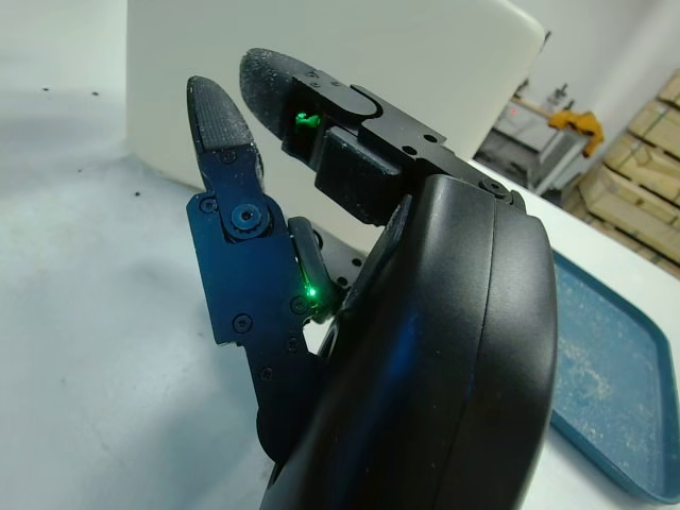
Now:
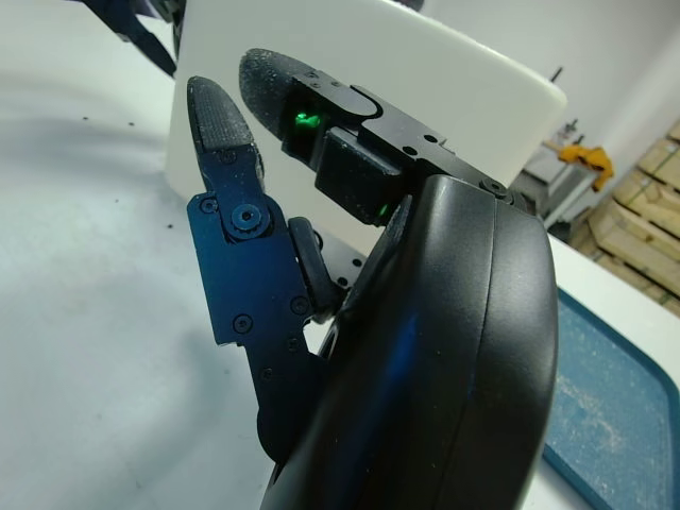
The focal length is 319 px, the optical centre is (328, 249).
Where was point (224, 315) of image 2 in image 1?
on the gripper
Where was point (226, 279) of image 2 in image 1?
on the gripper
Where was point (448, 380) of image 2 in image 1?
on the gripper
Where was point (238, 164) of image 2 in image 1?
on the gripper
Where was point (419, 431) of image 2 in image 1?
on the gripper
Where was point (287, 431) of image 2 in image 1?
on the gripper
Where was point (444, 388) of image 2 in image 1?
on the gripper
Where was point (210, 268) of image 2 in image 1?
on the gripper
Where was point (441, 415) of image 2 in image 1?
on the gripper
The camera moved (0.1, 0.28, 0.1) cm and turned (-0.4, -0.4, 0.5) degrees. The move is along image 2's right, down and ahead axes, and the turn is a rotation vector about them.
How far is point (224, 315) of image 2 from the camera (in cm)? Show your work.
Match in image 1: it moves with the camera, so can't triangulate
Estimated depth ≈ 7.1 cm
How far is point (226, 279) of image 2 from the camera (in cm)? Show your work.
Match in image 1: it moves with the camera, so can't triangulate
Estimated depth ≈ 7.3 cm
